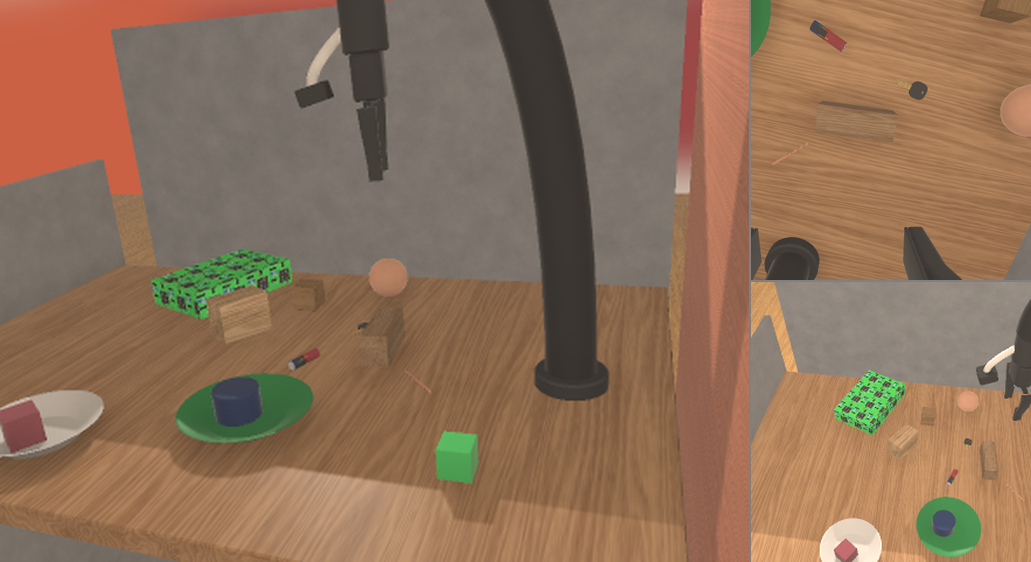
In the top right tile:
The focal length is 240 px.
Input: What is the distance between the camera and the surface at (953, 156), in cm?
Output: 38.9 cm
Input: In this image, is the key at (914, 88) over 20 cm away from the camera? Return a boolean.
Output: true
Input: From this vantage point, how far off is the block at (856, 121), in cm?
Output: 30.7 cm
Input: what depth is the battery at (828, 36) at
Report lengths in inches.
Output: 12.0 in
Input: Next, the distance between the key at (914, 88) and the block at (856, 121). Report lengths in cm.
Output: 10.0 cm
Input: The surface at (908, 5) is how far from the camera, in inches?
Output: 12.8 in
